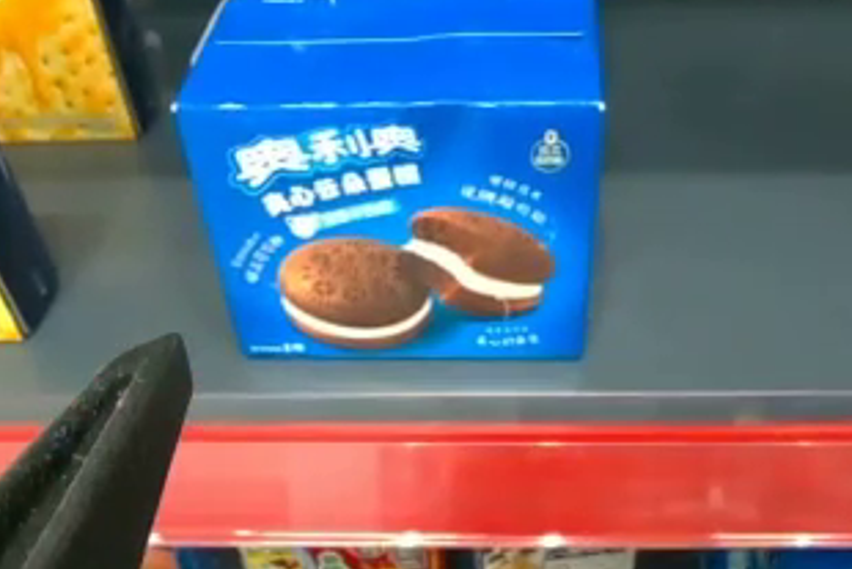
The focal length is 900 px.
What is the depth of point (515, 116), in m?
0.20
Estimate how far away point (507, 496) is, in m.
0.26
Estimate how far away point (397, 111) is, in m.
0.20
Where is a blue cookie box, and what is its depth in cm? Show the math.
Location: (391, 97)
Endpoints: (191, 166), (600, 166)
Size in pixels = 600 − 191 = 409 px
Real size ≈ 9.7 cm
Distance = focal length × real size / size in pixels = 900 × 9.7 / 409 = 21.3 cm
